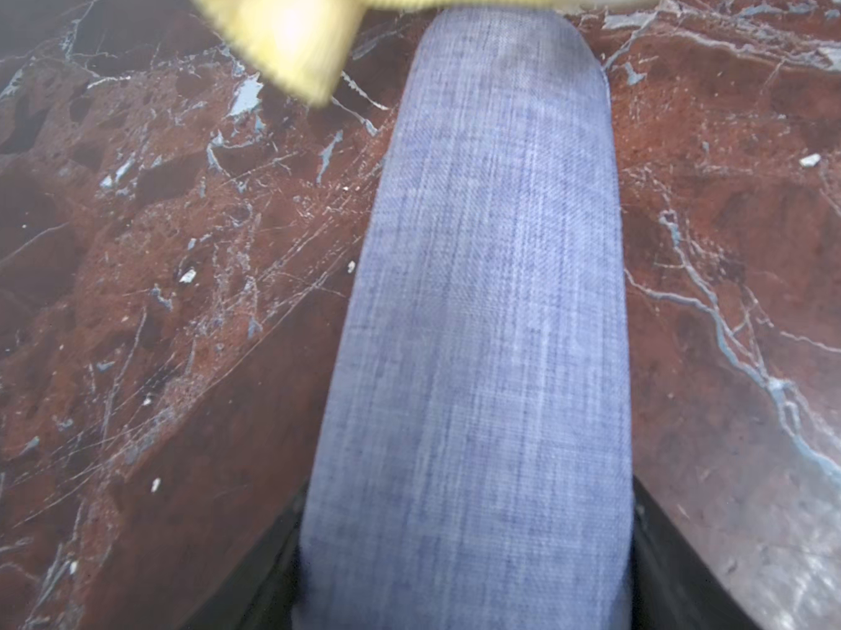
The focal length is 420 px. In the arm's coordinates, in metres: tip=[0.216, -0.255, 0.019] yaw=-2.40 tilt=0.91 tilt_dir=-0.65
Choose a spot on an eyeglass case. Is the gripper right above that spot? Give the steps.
Eyeglass case: pixel (488, 275)
Where the gripper would land: (482, 492)
Gap right in the image ≈ 0.010 m
Gap up in the image ≈ 0.040 m
Image right, in the arm's axes = (cos(yaw), sin(yaw)) = (cos(-2.40), sin(-2.40)) = (-0.737, -0.675)
Image up, in the arm's axes = (-sin(yaw), cos(yaw)) = (0.675, -0.737)
Move = gap right × image right + gap up × image up = 0.010 × (-0.737, -0.675) + 0.040 × (0.675, -0.737) = (0.020, -0.036) m
New position = tip + move = (0.216, -0.255) + (0.020, -0.036) = (0.236, -0.291) m
Length of the move = √(0.020² + (-0.036)²) = 0.041 m
Lined up (within 0.02 m)? 0.041 ≥ 0.02, so no
